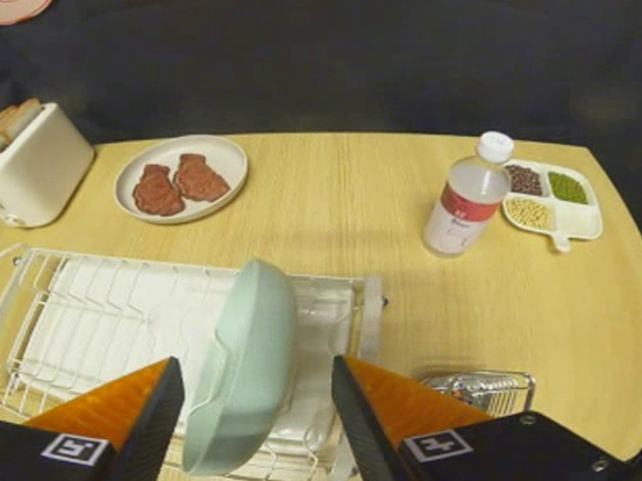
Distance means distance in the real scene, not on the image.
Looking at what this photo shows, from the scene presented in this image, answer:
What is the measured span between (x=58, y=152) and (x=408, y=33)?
559 millimetres

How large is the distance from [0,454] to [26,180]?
47.9 centimetres

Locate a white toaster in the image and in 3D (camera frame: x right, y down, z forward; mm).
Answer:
[26,165], at (-399, -112, 361)

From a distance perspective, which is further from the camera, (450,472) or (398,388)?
(398,388)

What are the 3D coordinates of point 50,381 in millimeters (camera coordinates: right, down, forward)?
(-299, 167, 297)

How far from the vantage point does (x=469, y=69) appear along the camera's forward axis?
476 mm

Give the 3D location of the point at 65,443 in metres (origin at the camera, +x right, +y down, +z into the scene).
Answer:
(-0.060, 0.052, 0.061)

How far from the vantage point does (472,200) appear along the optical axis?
31.0cm

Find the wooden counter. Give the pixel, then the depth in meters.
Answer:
(340, 209), 0.454 meters

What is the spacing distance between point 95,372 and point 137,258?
6.05 inches

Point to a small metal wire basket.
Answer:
[479, 386]

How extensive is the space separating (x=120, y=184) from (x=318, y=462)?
1.434 feet

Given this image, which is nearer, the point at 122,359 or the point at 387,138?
the point at 122,359

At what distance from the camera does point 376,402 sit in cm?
10.9

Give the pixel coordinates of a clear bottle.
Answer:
(465, 203)

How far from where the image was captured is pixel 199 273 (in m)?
0.380

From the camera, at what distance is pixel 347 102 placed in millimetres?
530

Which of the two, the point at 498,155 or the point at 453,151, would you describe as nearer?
the point at 498,155

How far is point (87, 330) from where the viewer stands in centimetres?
33.9

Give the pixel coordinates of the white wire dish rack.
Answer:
[95, 324]

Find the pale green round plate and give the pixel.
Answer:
(242,366)

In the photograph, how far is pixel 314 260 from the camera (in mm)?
410

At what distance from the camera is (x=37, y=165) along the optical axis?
0.384 m
